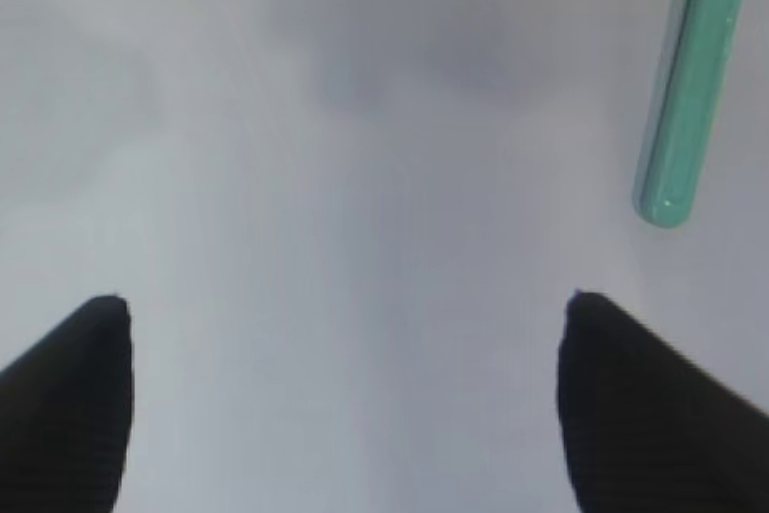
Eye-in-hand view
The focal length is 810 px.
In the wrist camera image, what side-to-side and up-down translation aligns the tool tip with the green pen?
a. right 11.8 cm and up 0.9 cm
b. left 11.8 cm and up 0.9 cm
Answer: a.
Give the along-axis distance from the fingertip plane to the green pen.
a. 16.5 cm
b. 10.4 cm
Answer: a.
